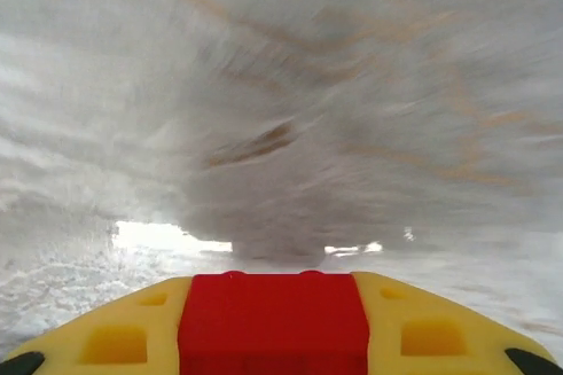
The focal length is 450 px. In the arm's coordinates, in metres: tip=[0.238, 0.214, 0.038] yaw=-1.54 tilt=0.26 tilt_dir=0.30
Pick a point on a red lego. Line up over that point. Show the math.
Red lego: pixel (274, 338)
Spot straight below the gripper: (271, 301)
Offset right in the picture ~ 0.001 m
Offset up in the picture ~ 0.007 m (measured in the arm's xy plane; from this camera angle, the point appears below the landing spot)
Picture right, in the arm's axes = (cos(yaw), sin(yaw)) = (cos(-1.54), sin(-1.54)) = (0.031, -1.000)
Picture up, in the arm's axes = (-sin(yaw), cos(yaw)) = (1.000, 0.031)
Move = offset right * picture right + offset up * picture up = 0.001 * (0.031, -1.000) + 0.007 * (1.000, 0.031) = (0.007, -0.001) m
Goal = tip + move = (0.238, 0.214) + (0.007, -0.001) = (0.245, 0.213) m
Distance to move = sqrt(0.007**2 + (-0.001)**2) = 0.007 m
Lined up to begin with (within 0.02 m)? 0.007 < 0.02, so yes
